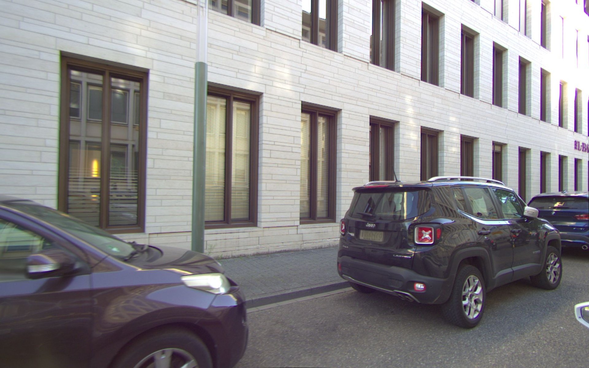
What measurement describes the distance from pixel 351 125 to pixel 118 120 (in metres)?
7.72

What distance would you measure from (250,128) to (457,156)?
8.29 metres

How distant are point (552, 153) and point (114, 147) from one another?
69.2 ft

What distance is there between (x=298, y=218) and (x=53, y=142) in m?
5.09

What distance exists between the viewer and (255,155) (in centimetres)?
713

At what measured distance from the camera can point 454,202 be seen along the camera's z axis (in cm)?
363

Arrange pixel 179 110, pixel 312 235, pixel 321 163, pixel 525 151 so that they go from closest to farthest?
pixel 179 110
pixel 312 235
pixel 321 163
pixel 525 151

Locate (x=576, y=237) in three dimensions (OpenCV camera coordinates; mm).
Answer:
(6436, 1124, 6952)

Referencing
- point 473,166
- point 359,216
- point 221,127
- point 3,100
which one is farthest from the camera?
point 473,166

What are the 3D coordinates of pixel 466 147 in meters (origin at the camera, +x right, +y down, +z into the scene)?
(6.97, -1.54, 12.41)

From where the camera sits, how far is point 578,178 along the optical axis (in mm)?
18631

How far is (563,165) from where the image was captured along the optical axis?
17.4m

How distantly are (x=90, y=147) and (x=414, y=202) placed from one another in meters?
10.7

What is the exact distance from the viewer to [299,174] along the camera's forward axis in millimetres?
8012

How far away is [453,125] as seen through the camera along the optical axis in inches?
444

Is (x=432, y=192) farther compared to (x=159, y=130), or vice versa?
(x=159, y=130)

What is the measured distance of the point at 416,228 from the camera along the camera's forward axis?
3.47 metres

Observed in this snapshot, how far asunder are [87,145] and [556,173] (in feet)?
76.5

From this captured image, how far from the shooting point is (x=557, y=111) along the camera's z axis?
17552 mm

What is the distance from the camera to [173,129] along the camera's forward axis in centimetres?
594

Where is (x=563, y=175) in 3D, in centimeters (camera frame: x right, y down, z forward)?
(1531, -61, 1733)

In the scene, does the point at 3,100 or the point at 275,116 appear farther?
the point at 275,116

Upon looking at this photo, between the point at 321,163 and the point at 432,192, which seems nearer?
the point at 432,192
